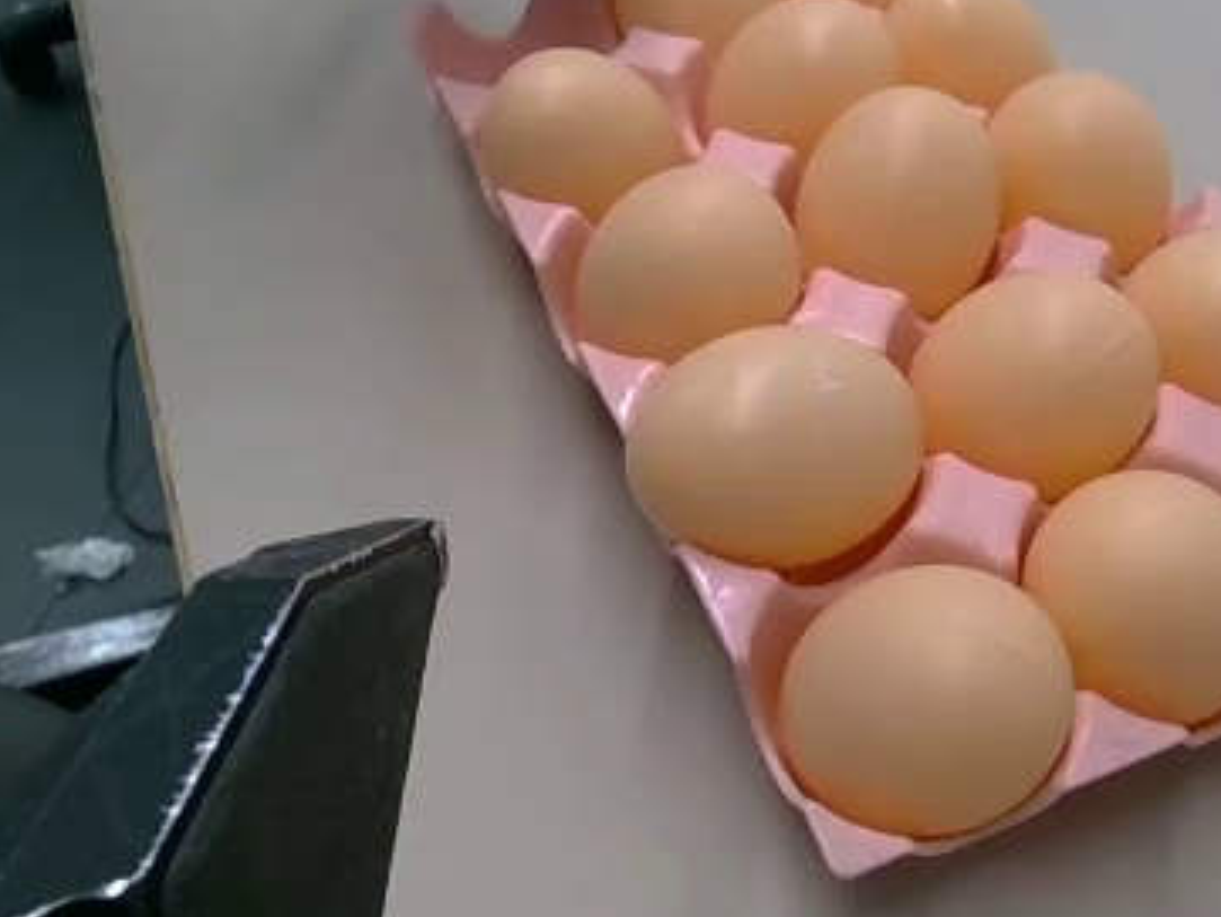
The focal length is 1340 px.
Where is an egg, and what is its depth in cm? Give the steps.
Position in the image: (925, 695)
Edge pixels: (779, 702), (1073, 702)
Apparent size = 1073 − 779 = 294 px
Actual size ≈ 4.3 cm
Distance = focal length × actual size / apparent size = 1340 × 4.3 / 294 = 19.6 cm
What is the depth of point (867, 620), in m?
0.197
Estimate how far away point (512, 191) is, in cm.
26.8
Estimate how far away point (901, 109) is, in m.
0.259
